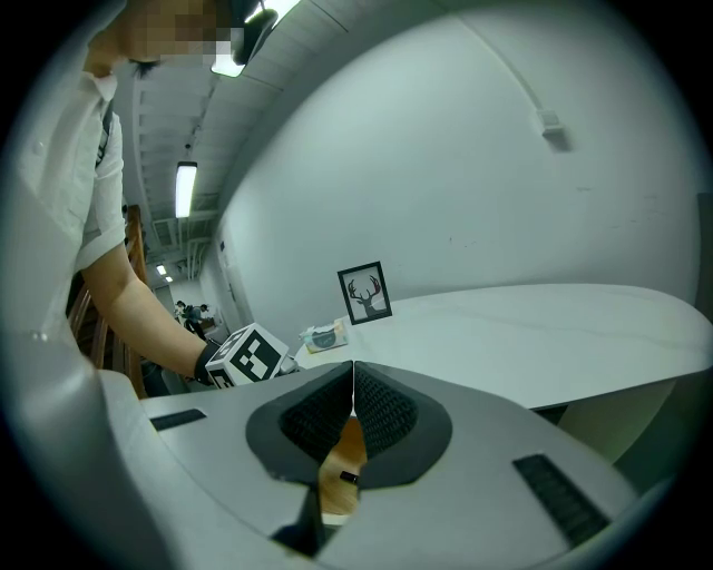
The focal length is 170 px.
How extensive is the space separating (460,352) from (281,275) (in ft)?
4.79

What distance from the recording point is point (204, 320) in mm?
3672

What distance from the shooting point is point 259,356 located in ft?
0.56

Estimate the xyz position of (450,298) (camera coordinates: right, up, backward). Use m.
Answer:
(0.364, -0.068, -0.594)

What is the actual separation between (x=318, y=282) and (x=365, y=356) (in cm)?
84.1

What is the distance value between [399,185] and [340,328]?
65.2 centimetres

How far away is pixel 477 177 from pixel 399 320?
2.028 ft

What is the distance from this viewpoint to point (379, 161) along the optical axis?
27.56 inches

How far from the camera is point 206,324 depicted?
3.72 metres

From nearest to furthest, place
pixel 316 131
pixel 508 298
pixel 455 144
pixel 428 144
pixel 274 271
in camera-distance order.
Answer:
pixel 508 298 < pixel 455 144 < pixel 428 144 < pixel 316 131 < pixel 274 271

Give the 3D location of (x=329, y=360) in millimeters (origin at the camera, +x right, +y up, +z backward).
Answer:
(-70, -209, -419)

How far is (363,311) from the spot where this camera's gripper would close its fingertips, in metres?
0.50

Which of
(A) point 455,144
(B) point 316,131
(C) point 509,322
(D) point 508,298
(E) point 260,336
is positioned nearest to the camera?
(E) point 260,336

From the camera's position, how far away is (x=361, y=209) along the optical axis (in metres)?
0.83

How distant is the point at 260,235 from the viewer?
151.7cm

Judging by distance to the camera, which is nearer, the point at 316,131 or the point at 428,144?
the point at 428,144

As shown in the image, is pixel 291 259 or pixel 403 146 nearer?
pixel 403 146

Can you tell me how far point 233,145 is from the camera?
4.440 ft

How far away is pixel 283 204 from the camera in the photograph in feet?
3.89

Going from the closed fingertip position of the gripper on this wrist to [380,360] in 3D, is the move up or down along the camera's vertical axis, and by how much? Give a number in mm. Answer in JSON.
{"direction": "down", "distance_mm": 131}

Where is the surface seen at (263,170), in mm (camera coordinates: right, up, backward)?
(-838, 1005, -1257)

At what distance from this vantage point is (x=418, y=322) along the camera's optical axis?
497 millimetres

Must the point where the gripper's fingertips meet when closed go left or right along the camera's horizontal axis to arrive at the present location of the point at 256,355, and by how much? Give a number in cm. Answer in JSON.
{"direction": "left", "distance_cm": 10.8}

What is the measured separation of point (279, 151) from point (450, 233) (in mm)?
1381

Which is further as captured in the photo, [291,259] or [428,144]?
[291,259]

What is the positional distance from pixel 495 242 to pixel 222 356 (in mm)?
814

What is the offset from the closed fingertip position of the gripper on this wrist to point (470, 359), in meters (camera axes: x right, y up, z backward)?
(0.234, -0.101, -0.170)
